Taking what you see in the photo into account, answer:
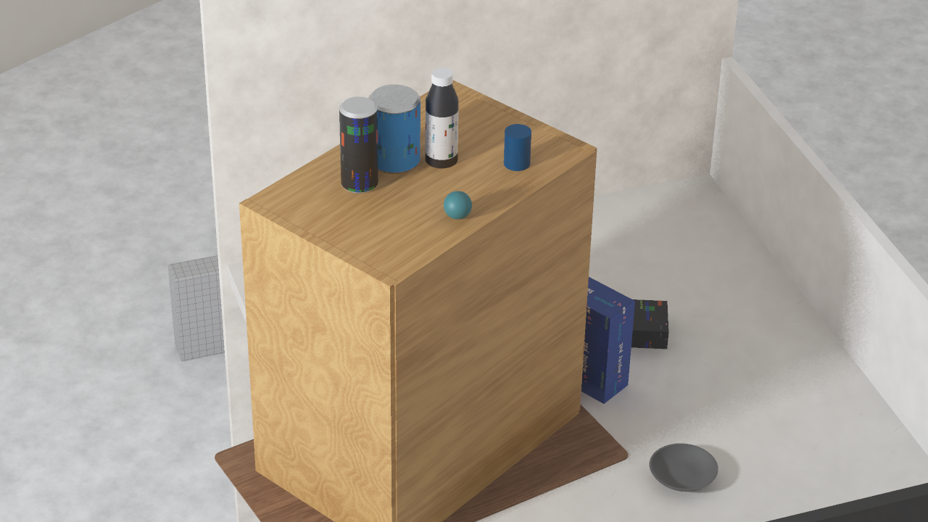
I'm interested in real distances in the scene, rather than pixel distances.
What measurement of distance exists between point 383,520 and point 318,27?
870mm

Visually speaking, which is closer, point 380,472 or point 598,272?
point 380,472

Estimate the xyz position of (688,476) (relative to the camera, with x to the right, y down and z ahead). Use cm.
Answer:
(35.0, 33.6, 317.1)

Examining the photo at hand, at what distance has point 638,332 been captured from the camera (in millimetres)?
3409

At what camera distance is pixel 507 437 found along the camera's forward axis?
3.14 meters

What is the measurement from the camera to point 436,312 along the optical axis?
9.273 ft

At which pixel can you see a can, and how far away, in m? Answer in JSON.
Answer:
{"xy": [397, 127], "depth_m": 2.877}

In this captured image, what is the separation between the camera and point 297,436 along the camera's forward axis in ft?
9.97

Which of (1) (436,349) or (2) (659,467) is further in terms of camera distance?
(2) (659,467)

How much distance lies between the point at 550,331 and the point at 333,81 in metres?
0.64

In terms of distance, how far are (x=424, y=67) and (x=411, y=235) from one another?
2.445 feet

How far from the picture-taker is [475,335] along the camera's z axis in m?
2.93

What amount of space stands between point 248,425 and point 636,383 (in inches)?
33.30

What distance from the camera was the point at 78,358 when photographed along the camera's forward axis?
15.222ft

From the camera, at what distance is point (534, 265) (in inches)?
117.43

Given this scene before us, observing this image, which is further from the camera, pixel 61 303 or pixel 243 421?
pixel 61 303

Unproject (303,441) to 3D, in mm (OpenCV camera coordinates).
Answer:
(-240, 270, 3037)

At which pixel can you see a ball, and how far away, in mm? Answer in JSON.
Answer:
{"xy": [457, 205], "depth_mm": 2814}

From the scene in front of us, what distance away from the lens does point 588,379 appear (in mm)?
3310
